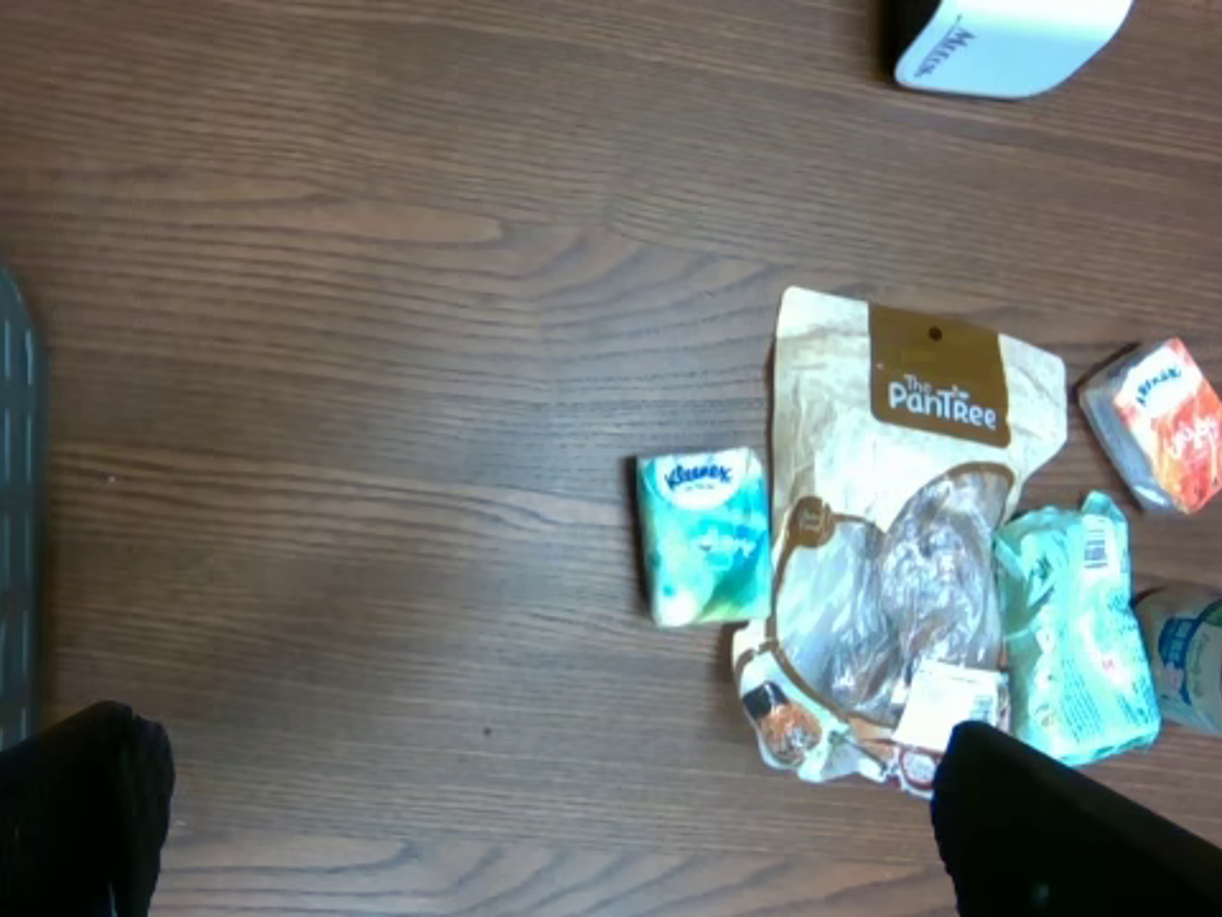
With a dark bar growing down from the image's top, would the white barcode scanner stay uncovered longer than the teal packet seen at (1085, 714)?
(A) no
(B) yes
A
Using top-left origin pixel coordinates, which of the white barcode scanner or the teal packet seen at (1085, 714) has the maximum vertical coordinate?
(A) the teal packet
(B) the white barcode scanner
A
